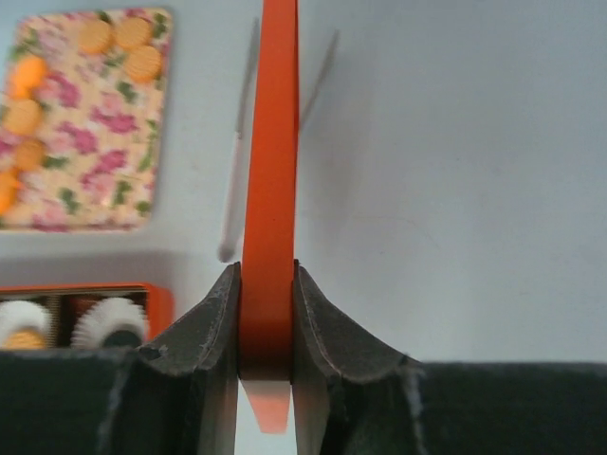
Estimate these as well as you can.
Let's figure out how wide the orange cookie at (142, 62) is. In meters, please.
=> 0.05 m
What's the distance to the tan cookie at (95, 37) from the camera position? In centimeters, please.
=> 52 cm
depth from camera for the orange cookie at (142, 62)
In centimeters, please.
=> 50 cm
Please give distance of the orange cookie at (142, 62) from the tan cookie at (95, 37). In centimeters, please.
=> 8 cm
